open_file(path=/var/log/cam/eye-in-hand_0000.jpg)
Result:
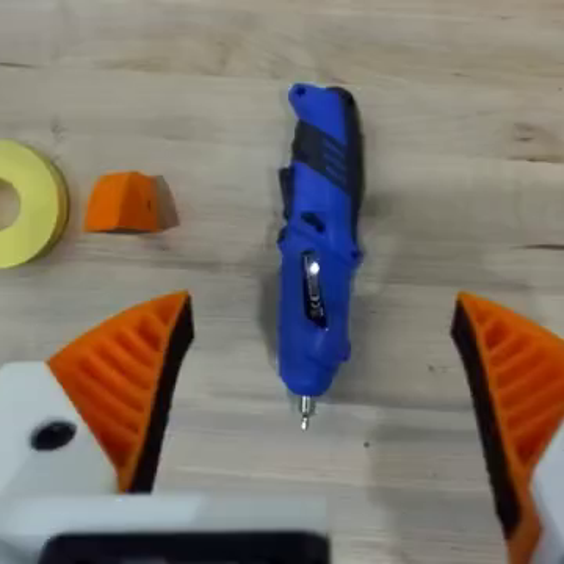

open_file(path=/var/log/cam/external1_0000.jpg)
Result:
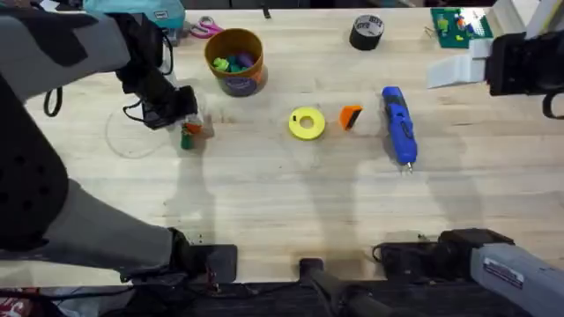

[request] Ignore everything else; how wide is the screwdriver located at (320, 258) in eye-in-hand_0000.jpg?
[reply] Approx. 54 mm.
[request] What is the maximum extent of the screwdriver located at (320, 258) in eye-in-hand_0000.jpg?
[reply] Approx. 205 mm.
